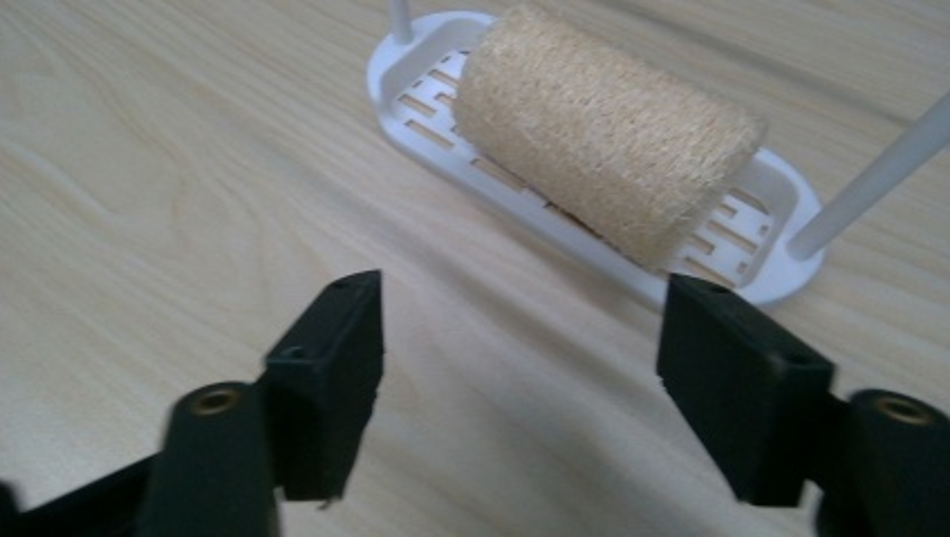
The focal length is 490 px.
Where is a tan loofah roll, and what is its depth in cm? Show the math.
Location: (630, 146)
Opposite edges: (484, 39), (714, 202)
Size in pixels = √((714 - 484)² + (202 - 39)²) = 282 px
Physical size ≈ 8.1 cm
Depth = focal length × physical size / size in pixels = 490 × 8.1 / 282 = 14.1 cm
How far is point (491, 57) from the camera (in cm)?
14.5
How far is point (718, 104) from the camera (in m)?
0.13
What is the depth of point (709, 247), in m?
0.16
